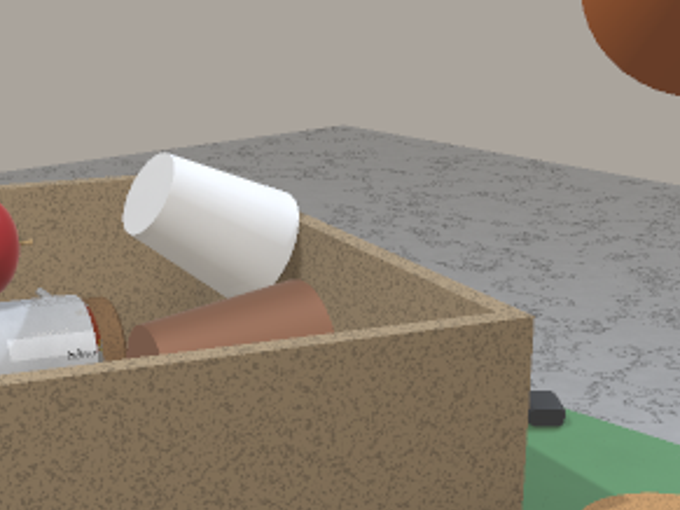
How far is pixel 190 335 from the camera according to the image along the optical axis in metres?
0.73

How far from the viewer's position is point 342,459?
2.303 ft

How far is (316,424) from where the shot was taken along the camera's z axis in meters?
0.69

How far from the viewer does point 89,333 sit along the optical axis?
888 mm

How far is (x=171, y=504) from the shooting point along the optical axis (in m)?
0.67

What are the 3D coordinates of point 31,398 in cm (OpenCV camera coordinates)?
(-12.7, 5.9, 62.2)

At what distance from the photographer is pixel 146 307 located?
106.5cm

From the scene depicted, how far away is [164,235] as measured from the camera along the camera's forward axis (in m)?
0.89

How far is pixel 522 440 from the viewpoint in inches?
29.51

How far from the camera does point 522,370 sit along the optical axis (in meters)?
0.74
